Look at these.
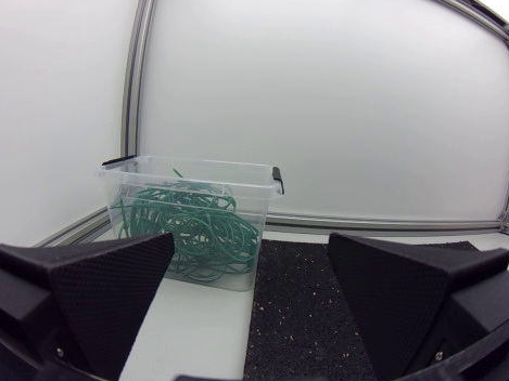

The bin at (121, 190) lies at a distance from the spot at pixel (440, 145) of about 0.80 meters.
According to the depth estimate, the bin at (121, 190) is 0.33 meters from the camera.
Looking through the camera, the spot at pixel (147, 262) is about 0.08 meters away.
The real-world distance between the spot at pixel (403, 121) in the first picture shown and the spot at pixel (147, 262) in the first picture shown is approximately 0.69 meters.
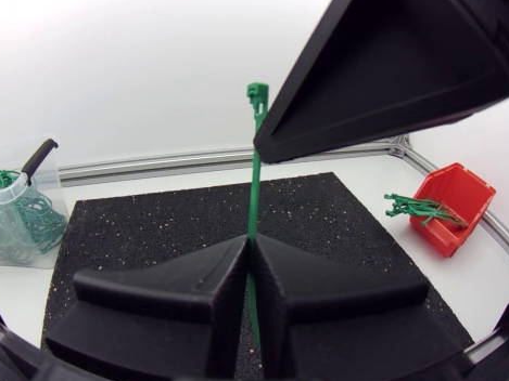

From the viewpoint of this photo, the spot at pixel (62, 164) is 0.49 meters away.
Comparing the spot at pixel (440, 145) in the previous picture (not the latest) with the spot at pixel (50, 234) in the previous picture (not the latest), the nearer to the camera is the spot at pixel (50, 234) in the previous picture (not the latest).
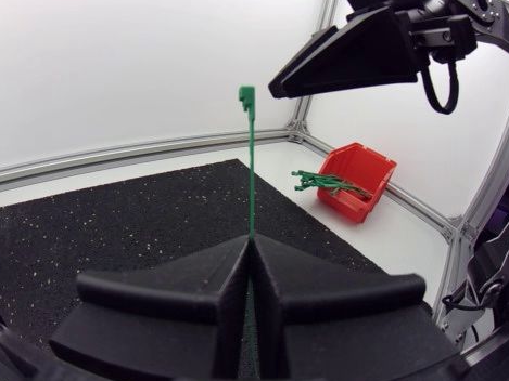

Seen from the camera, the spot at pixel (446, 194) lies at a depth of 0.59 meters.
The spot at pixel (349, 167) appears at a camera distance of 0.68 meters.
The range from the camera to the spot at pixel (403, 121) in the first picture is 0.57 meters.
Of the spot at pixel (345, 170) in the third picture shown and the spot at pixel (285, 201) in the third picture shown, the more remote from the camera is the spot at pixel (345, 170) in the third picture shown.
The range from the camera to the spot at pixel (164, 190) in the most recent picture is 0.47 meters.
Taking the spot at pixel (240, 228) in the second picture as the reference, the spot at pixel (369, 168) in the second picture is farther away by 0.25 meters.
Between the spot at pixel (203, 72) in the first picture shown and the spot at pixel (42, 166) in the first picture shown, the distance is 0.45 meters.
